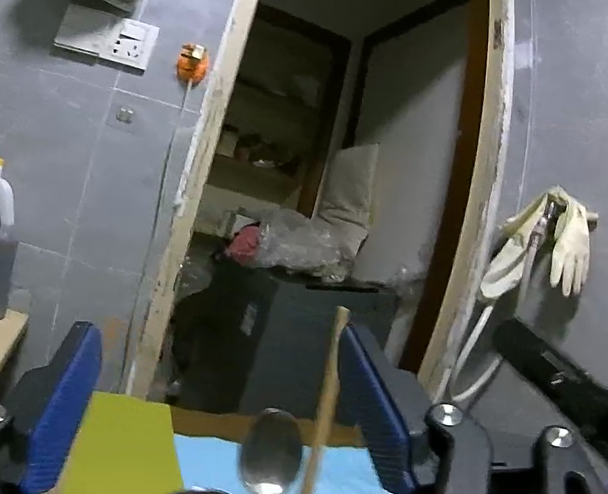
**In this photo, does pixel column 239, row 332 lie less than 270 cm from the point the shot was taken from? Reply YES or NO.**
YES.

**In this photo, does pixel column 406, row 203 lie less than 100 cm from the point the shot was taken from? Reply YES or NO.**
NO.

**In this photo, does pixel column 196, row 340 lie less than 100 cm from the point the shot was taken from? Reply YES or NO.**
NO.

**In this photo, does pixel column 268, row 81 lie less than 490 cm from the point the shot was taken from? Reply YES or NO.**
YES.

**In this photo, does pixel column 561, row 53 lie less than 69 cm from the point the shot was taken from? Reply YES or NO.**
NO.

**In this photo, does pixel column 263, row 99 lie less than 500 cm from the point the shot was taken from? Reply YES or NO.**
YES.

